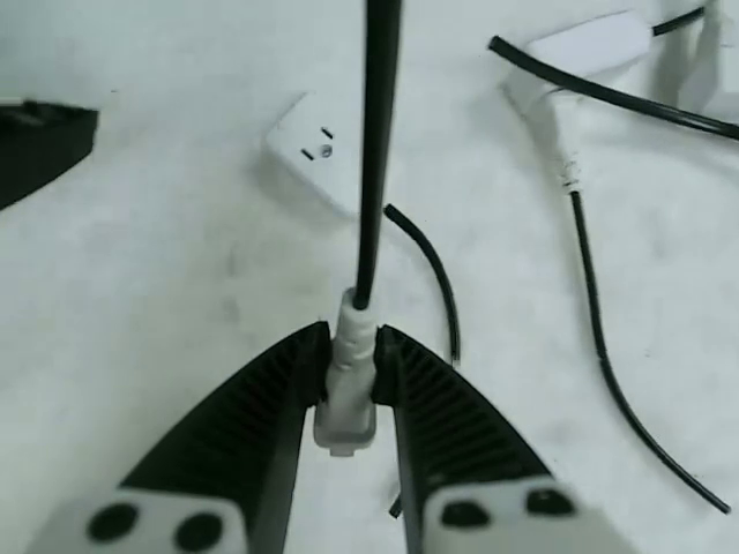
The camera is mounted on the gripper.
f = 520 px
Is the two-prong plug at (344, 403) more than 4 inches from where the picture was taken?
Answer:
yep
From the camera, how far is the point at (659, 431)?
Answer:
around 19 centimeters
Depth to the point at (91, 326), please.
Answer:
around 23 centimeters
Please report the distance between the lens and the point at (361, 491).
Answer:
around 20 centimeters
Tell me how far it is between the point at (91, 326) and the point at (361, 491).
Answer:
around 14 centimeters
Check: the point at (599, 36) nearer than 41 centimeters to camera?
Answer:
yep
